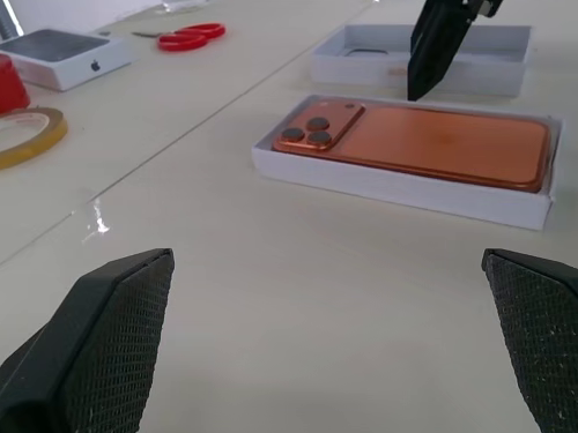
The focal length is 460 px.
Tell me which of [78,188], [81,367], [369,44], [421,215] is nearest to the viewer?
[81,367]

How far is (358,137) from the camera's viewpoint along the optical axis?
28.5cm

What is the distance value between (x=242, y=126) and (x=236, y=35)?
0.865 feet

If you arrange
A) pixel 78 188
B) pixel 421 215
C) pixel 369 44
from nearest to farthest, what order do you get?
pixel 421 215, pixel 78 188, pixel 369 44

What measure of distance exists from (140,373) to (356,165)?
0.200m

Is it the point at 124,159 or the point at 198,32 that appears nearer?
the point at 124,159

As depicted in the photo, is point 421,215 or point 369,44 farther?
point 369,44

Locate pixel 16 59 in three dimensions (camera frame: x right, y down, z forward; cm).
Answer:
(-31.0, -17.9, 51.1)

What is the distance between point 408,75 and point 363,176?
12.8cm

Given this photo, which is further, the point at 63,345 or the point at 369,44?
the point at 369,44

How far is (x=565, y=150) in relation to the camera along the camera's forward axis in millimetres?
281

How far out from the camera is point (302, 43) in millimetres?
515

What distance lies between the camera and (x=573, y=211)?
0.766 ft

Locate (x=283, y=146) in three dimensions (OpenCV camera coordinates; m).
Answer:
(-0.003, -0.045, 0.288)

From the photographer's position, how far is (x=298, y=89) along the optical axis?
1.347ft

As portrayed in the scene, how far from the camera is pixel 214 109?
1.304ft

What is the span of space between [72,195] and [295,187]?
0.509 feet

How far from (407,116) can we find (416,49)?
6.8cm

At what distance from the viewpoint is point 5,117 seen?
41.8cm

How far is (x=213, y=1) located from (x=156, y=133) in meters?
0.485

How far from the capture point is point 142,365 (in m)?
0.082

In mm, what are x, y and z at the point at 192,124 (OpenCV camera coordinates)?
(-80, -77, 378)

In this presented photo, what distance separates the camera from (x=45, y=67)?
1.569 feet
